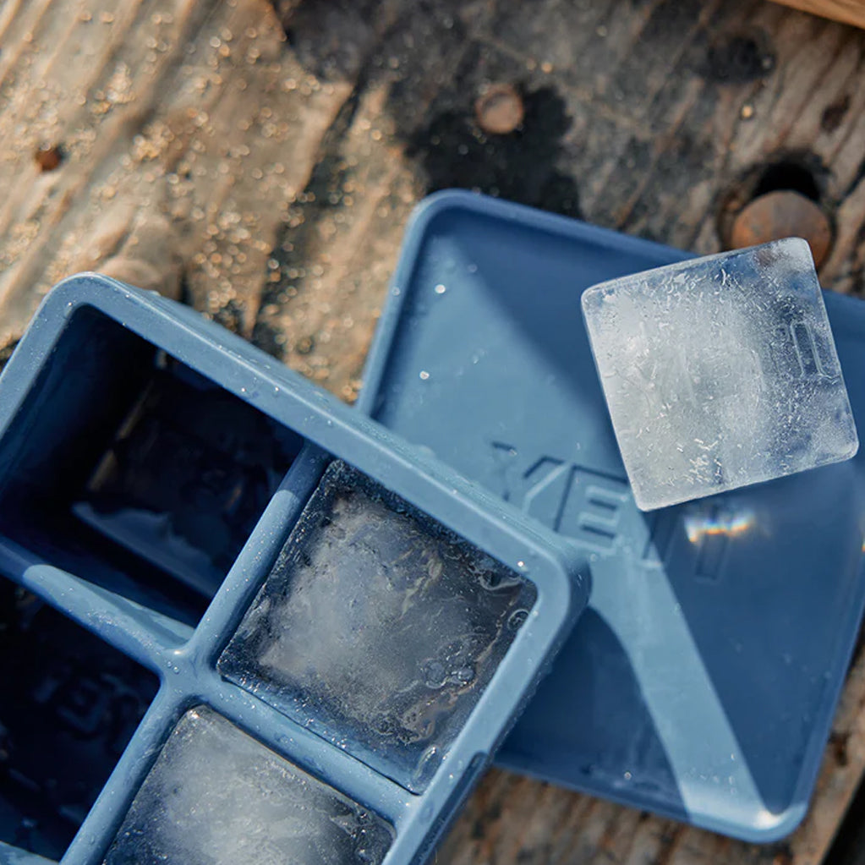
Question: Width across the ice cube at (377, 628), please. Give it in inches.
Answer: Around 2.3 inches, I'd say.

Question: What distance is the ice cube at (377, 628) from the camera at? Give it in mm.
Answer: 269 millimetres.

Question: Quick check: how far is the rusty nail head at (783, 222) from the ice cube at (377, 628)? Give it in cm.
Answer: My estimate is 13.5 centimetres.

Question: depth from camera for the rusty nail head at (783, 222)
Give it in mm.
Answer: Looks like 309 millimetres.

